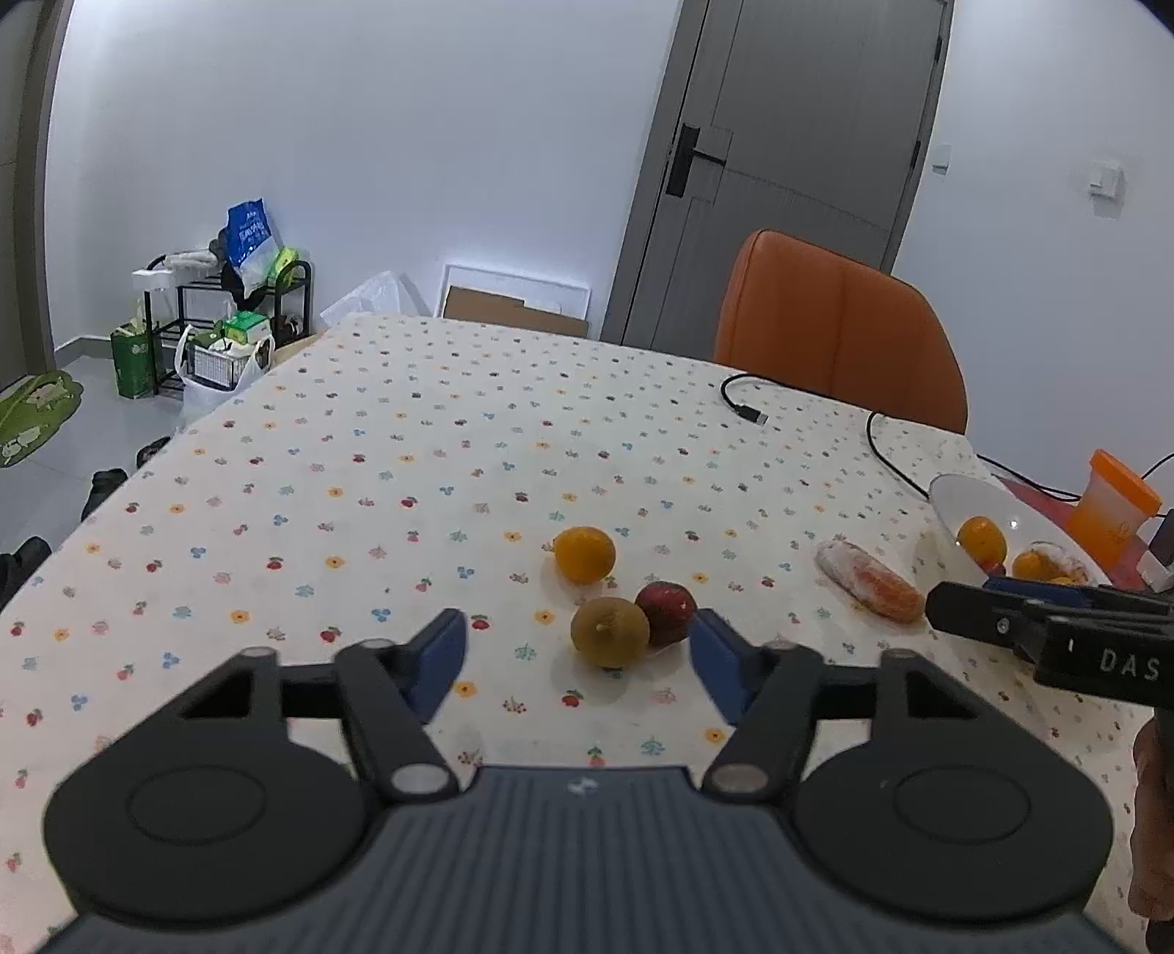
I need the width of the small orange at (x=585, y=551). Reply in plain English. 2.6 cm
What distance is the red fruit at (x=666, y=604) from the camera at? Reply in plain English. Roughly 20.1 cm.
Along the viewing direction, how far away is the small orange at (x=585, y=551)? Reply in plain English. The depth is 22.4 cm.
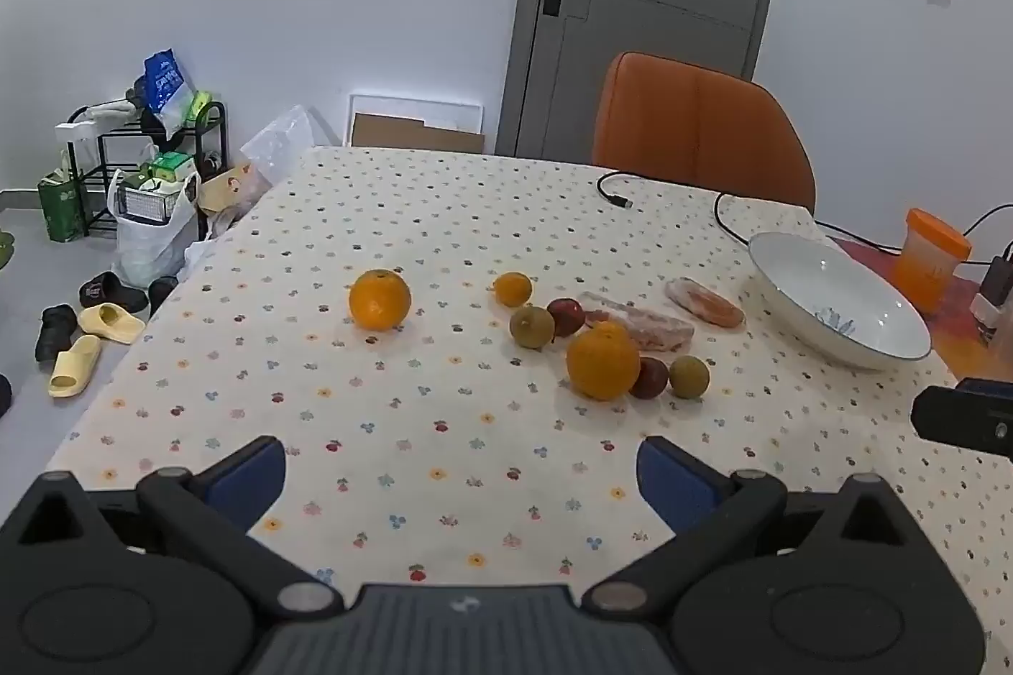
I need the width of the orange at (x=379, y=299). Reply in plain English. 3.9 cm
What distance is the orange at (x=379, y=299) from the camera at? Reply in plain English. Roughly 32.2 cm.
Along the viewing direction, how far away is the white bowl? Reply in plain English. The depth is 44.0 cm.
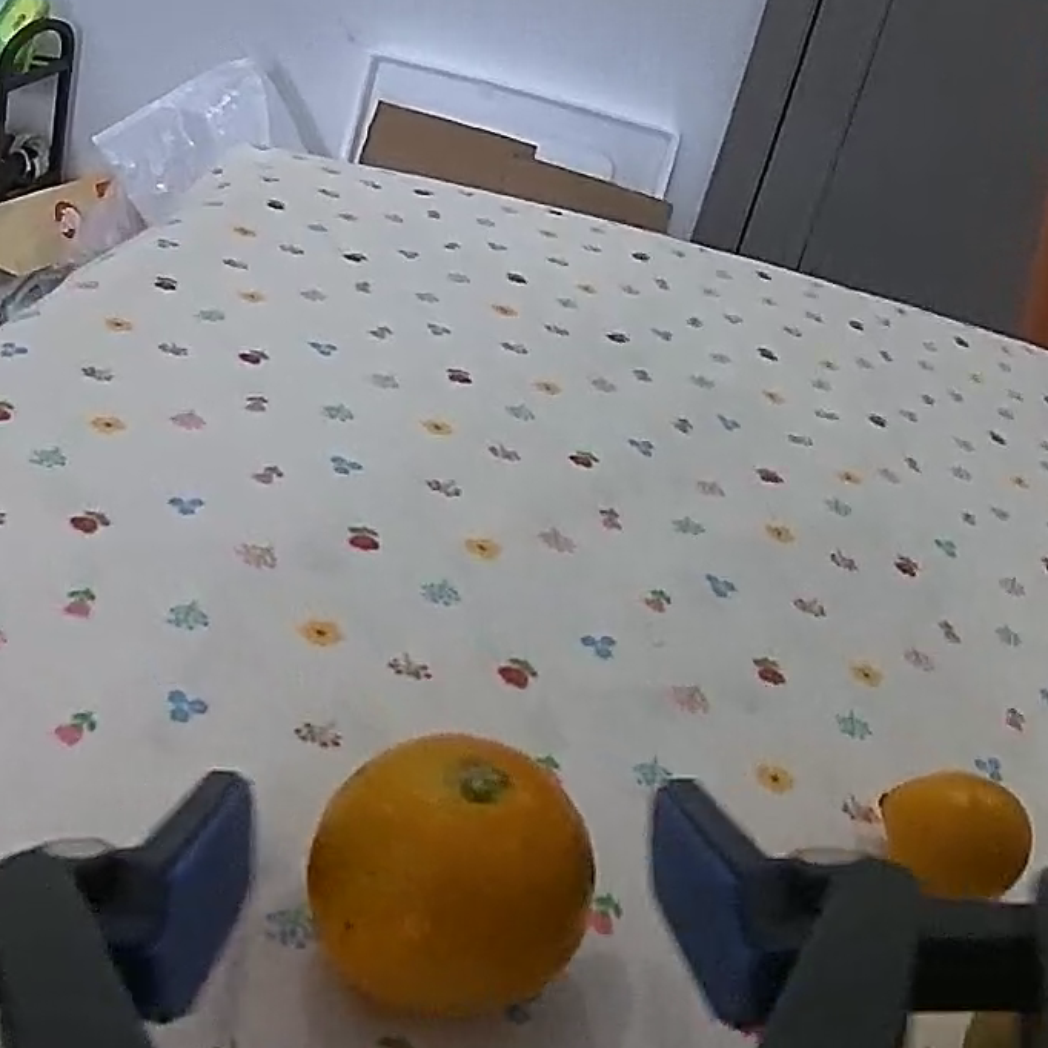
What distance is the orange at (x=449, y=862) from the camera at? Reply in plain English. Roughly 13.1 cm.
